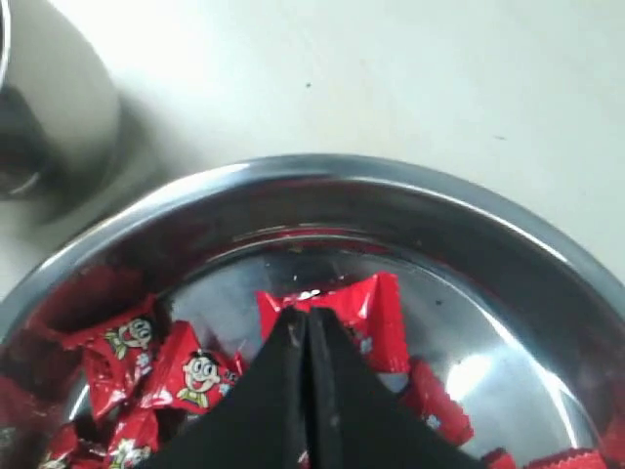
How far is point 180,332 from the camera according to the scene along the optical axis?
15.7 cm

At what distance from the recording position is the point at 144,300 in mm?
164

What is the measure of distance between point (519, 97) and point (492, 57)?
0.060ft

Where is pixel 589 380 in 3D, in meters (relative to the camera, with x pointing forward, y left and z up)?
(0.157, -0.090, -0.054)

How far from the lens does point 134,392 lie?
151 millimetres

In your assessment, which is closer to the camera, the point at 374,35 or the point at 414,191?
the point at 414,191

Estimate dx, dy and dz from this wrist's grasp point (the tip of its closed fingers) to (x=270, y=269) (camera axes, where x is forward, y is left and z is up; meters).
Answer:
(0.052, 0.014, 0.012)

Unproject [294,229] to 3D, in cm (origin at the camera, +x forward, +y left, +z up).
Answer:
(16.8, 0.6, -0.5)

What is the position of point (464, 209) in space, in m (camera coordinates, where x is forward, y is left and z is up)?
(0.141, -0.045, 0.001)

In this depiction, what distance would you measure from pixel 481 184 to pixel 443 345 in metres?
0.06

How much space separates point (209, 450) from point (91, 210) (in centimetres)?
13.6

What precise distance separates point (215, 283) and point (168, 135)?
5.8cm

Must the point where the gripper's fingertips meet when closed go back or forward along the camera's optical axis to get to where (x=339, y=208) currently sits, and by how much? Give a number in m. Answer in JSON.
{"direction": "forward", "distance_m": 0.037}

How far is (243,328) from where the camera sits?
16.9cm

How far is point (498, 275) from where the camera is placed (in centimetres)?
15.8

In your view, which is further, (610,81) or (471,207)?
(610,81)

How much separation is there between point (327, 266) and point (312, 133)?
0.05 meters

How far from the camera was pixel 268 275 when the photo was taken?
0.17 meters

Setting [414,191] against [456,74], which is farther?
[456,74]

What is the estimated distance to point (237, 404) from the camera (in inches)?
2.95

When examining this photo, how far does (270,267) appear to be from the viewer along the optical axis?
0.17 meters

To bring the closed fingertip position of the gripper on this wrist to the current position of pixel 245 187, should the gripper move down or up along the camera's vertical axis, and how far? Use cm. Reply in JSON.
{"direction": "up", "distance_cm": 4.0}

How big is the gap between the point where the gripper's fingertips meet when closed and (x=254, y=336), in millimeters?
54

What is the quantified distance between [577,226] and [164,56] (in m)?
0.17

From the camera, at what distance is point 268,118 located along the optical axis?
0.592 ft
